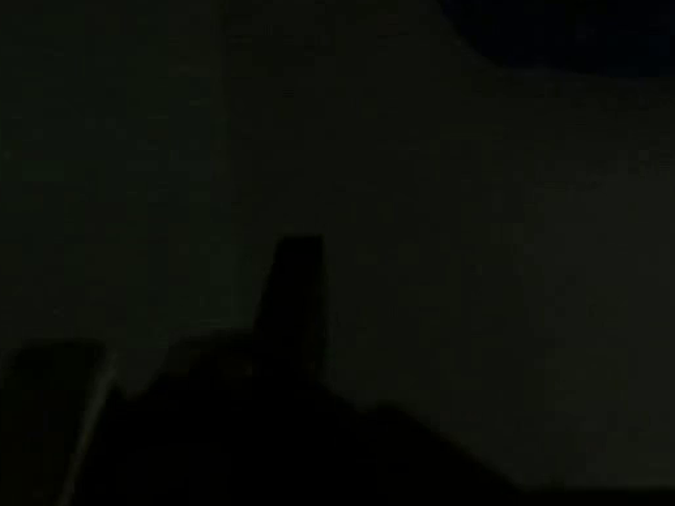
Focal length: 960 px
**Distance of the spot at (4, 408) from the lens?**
The camera is 114 millimetres from the spot at (4, 408).

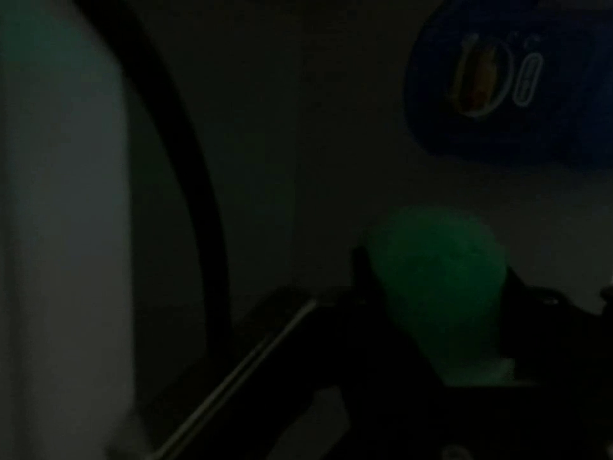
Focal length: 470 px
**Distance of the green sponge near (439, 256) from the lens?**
The camera is 134 millimetres from the green sponge near (439, 256).

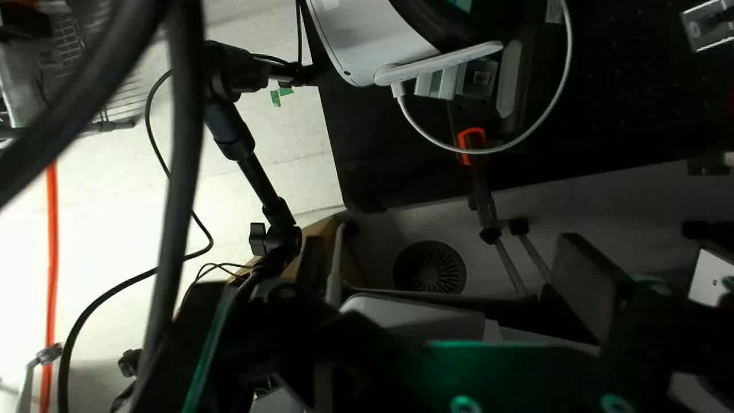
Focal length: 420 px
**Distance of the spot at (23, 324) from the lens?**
The camera is 1672 millimetres from the spot at (23, 324).

